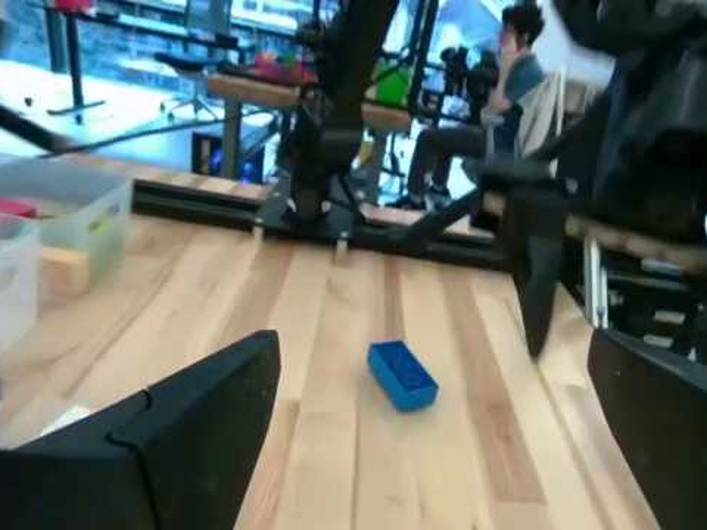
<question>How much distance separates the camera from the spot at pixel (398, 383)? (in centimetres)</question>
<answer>Approximately 37.1 centimetres.</answer>
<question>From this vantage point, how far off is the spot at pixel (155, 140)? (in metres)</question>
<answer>Roughly 3.753 metres.</answer>
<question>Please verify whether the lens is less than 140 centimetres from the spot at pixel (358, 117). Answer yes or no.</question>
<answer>yes</answer>
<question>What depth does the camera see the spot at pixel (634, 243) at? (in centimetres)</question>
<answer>Maybe 22.9 centimetres.</answer>
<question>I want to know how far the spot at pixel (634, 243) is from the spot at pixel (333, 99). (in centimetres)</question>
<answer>My estimate is 39.0 centimetres.</answer>
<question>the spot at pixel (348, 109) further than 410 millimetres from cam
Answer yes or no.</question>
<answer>yes</answer>
